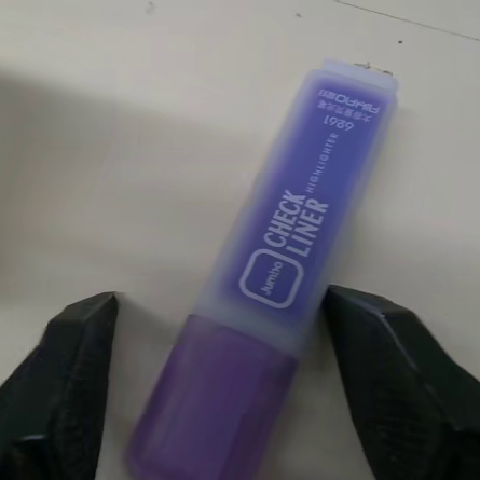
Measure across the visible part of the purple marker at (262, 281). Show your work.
Actual size ≈ 2.4 cm
Endpoints: (217, 264), (318, 303)
Apparent size = √((318 − 217)² + (303 − 264)²) = 108 px
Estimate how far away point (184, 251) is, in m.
0.11
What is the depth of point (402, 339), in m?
0.07
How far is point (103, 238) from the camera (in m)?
0.11
